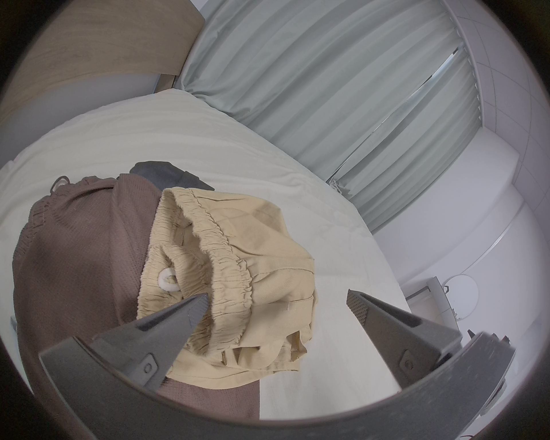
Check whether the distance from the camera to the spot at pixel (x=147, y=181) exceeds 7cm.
Yes.

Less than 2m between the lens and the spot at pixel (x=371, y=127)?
Yes.

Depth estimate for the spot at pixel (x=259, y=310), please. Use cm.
10.4cm.

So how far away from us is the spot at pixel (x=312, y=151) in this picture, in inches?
44.6in.

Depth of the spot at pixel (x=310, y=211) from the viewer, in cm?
59.5cm.

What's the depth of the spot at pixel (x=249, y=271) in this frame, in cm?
11.5cm.

